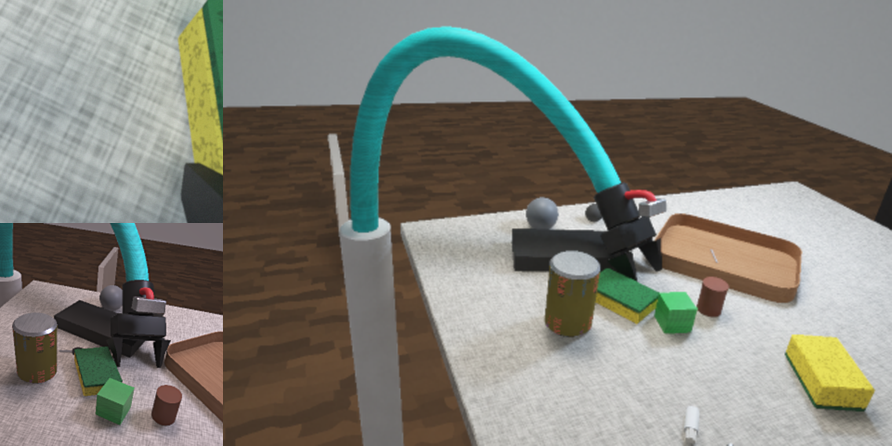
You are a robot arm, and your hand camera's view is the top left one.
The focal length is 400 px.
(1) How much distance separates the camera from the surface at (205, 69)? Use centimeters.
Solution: Around 12.4cm
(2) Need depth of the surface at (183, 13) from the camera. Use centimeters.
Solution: Around 15.1cm
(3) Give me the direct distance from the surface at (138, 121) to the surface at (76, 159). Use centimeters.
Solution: Around 2.5cm
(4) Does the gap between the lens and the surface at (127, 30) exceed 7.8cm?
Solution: Yep
